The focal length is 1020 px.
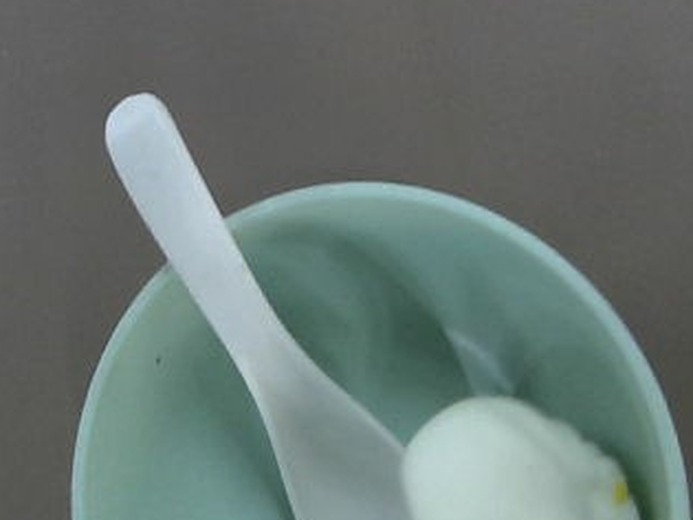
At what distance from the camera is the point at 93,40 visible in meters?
0.320

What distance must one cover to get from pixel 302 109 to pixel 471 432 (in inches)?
4.41

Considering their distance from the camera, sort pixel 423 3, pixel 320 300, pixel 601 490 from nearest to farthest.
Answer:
pixel 601 490, pixel 320 300, pixel 423 3

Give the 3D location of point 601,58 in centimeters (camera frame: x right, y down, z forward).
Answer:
(6.9, -5.5, 27.9)

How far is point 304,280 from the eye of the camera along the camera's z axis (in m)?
0.259

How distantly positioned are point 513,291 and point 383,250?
0.103ft

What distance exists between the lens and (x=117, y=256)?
30.8cm

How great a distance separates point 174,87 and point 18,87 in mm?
57

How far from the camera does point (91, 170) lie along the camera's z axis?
314mm

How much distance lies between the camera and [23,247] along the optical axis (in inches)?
12.46

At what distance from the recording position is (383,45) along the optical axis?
295 millimetres

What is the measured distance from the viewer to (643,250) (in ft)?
0.888

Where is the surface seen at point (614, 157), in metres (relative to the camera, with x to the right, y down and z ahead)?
(0.070, -0.027, 0.275)

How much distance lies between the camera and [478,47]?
28.8 centimetres

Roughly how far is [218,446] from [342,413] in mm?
36

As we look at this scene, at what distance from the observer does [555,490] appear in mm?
230

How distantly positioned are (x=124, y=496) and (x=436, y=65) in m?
0.144

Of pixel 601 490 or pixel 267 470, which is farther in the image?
pixel 267 470

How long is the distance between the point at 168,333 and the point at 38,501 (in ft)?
0.291

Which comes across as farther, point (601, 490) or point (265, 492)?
point (265, 492)

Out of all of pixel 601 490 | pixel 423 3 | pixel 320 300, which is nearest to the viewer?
pixel 601 490

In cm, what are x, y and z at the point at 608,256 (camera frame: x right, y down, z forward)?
(6.7, -0.1, 27.2)

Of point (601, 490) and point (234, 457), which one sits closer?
point (601, 490)
